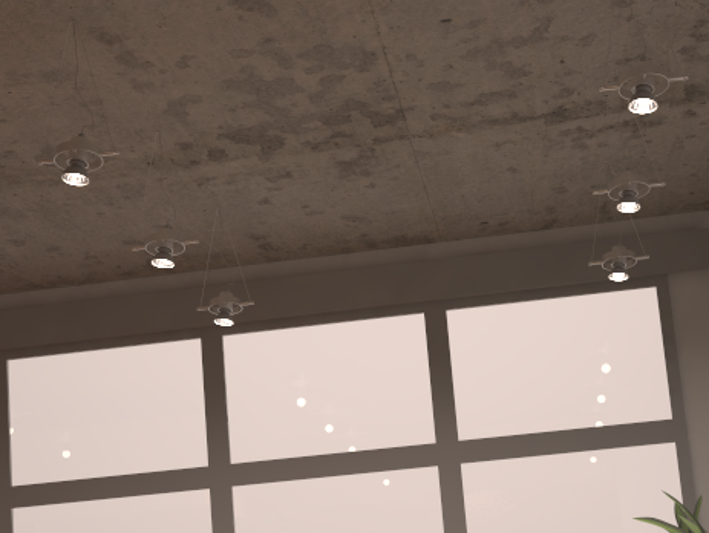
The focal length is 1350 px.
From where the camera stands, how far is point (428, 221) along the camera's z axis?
5.80 m

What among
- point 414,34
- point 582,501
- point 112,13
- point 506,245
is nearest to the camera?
point 112,13

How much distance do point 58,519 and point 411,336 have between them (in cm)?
178

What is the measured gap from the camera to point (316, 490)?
5.87 m

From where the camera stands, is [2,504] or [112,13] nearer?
[112,13]

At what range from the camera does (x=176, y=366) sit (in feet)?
20.1

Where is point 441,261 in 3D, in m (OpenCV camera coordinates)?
(0.39, -0.02, 6.03)

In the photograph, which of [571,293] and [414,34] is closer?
[414,34]

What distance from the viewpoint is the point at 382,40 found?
4.15m

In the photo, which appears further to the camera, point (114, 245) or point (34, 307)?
point (34, 307)

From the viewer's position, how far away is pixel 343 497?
5.84 metres

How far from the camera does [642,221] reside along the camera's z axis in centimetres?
599

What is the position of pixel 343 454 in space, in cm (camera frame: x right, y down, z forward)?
(-5, 82, 589)

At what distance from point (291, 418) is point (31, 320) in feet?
4.28

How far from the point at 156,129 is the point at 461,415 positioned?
1991mm

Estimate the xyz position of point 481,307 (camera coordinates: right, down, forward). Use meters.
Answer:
(0.56, 0.18, 5.98)

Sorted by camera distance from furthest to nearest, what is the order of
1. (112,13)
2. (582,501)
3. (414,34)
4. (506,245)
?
(506,245) > (582,501) > (414,34) > (112,13)

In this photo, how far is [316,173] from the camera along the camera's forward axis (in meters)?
5.17

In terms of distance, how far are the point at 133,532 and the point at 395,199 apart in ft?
6.22

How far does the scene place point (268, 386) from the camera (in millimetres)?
6030

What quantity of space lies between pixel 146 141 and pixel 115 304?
1.61 metres

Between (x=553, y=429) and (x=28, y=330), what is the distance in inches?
95.8

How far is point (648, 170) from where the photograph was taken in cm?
541
